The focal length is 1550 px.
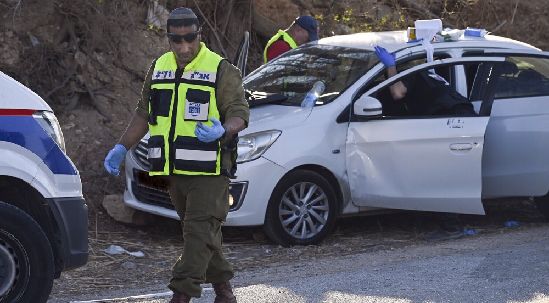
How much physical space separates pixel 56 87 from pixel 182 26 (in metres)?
10.9

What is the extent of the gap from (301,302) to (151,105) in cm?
165

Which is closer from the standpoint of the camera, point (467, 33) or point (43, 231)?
point (43, 231)

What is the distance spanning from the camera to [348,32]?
2422 centimetres

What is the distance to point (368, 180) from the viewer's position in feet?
44.4

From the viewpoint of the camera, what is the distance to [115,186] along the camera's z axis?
16766mm

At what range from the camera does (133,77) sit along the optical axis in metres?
20.7

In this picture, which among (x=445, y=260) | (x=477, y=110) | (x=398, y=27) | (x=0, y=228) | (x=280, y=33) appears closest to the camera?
(x=0, y=228)

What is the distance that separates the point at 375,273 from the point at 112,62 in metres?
10.00

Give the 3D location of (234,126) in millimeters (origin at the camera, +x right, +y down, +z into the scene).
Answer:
(-217, -135, 8359)

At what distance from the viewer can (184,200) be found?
28.9 ft

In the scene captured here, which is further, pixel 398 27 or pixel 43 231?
pixel 398 27

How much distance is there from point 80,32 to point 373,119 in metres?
7.49

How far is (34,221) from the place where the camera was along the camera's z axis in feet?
28.1

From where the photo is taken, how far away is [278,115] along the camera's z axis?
13.6 m

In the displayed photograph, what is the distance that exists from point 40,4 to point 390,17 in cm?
754

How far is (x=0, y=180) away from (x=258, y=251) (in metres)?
4.95

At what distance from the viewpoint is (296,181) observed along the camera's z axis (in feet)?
43.7

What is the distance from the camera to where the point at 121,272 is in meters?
12.4

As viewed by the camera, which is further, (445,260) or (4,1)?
(4,1)

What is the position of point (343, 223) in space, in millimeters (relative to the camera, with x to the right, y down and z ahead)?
(697, 725, 15586)

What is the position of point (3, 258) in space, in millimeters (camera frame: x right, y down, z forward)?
(-1470, 581, 8406)

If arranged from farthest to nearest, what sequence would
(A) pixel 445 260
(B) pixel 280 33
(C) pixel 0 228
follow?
(B) pixel 280 33, (A) pixel 445 260, (C) pixel 0 228
